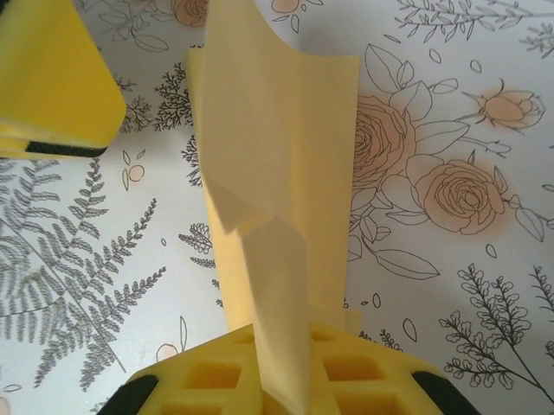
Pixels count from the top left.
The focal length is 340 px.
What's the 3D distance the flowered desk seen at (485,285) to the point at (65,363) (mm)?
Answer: Approx. 148 millimeters
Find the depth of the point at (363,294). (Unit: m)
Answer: Approx. 0.112 meters
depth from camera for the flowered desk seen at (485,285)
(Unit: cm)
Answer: Approx. 10.6 centimeters
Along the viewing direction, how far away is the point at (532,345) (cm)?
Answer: Approx. 9.9 centimeters
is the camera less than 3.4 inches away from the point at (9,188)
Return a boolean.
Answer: False
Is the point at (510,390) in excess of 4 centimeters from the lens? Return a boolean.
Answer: True
